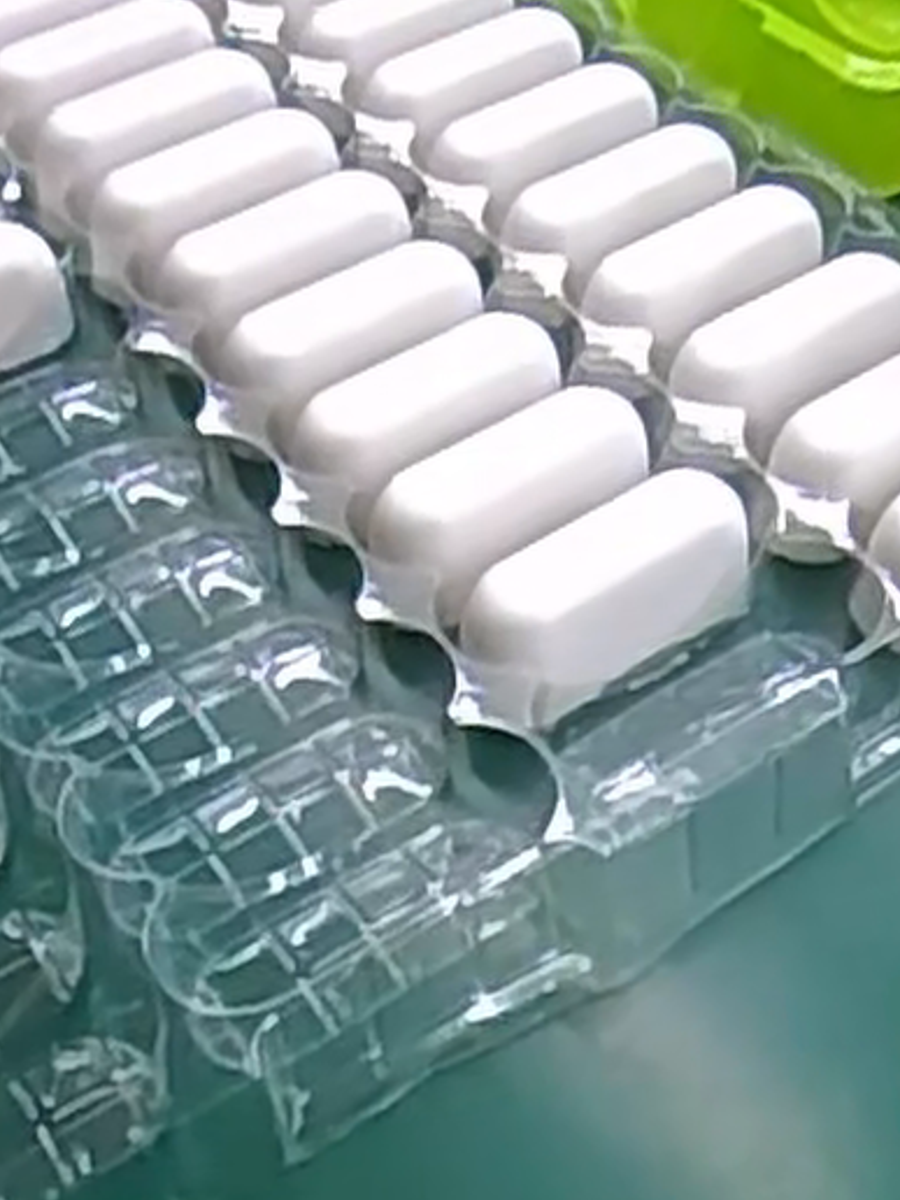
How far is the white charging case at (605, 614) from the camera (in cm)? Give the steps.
Endpoints: (476, 672), (746, 512)
Real span ≈ 6.0 cm
Apparent span = √((746 − 476)² + (672 − 512)²) = 314 px
Focal length ≈ 1820 px
Depth = focal length × real span ÷ apparent span = 1820 × 6.0 ÷ 314 = 34.8 cm
